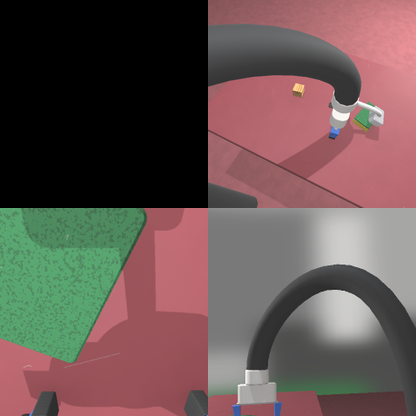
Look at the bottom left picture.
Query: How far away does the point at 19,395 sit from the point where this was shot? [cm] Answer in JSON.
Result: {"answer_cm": 11.5}
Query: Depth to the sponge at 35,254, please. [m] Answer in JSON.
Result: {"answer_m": 0.051}
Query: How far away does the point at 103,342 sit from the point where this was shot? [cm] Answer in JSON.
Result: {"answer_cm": 9.7}
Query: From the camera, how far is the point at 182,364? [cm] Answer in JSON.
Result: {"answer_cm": 10.3}
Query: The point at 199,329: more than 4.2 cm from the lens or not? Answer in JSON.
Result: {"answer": true}
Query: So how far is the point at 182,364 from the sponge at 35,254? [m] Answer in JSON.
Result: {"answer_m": 0.101}
